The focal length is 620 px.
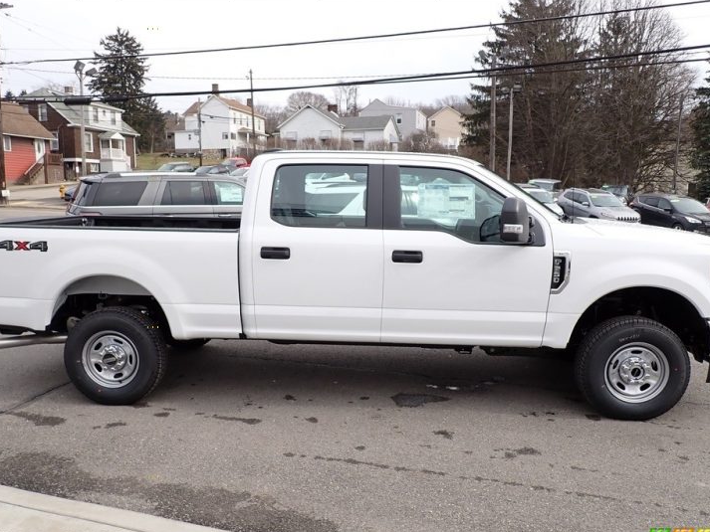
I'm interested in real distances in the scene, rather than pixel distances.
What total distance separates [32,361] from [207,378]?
2.05 metres

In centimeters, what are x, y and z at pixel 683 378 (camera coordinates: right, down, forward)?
(251, 86, 473)

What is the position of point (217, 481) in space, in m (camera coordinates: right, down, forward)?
(-0.85, 1.34, 3.78)

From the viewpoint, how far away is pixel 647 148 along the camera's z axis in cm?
4792

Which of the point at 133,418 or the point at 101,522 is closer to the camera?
the point at 101,522

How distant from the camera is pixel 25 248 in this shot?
4.98m

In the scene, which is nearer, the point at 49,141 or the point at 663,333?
the point at 663,333

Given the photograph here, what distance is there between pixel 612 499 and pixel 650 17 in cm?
5059

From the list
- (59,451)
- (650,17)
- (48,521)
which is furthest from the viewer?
(650,17)

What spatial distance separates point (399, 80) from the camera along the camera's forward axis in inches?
588

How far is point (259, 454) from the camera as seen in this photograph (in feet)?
13.7

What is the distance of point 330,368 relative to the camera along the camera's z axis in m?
6.21

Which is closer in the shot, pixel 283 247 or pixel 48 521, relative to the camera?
pixel 48 521

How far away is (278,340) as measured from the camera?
16.5ft

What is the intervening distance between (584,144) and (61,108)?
160 feet

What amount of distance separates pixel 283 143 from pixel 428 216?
70.3m

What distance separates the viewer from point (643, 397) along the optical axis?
4835mm

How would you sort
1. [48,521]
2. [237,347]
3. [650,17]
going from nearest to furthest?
[48,521], [237,347], [650,17]

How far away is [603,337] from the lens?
4764 millimetres

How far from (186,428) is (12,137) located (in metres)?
51.3

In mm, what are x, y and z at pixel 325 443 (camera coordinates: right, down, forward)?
(-214, 1269, 4387)

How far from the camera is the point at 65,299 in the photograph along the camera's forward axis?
17.0ft

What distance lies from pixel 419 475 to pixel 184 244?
2.52 m
